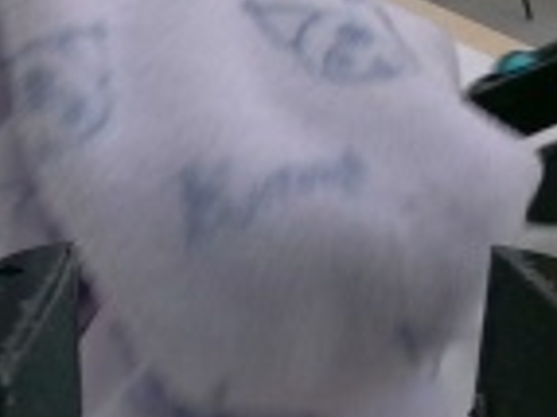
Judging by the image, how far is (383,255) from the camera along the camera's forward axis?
12.7cm

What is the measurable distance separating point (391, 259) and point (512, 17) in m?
2.612

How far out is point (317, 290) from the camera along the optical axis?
126 mm

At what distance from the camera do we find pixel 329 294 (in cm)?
12.6

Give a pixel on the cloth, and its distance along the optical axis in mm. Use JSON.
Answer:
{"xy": [231, 192], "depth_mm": 124}

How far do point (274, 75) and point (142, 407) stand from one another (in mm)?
59

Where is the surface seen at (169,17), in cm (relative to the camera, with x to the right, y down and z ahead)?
(-1.9, -3.2, 14.4)

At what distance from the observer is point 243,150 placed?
0.418 ft

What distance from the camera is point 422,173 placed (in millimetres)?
129

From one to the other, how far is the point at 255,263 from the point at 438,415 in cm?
4.6

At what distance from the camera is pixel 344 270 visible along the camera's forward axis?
0.125 metres

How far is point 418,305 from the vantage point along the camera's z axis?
126mm

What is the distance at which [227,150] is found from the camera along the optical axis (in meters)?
0.127

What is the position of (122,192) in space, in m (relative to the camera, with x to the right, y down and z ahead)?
(-0.024, -0.002, 0.125)
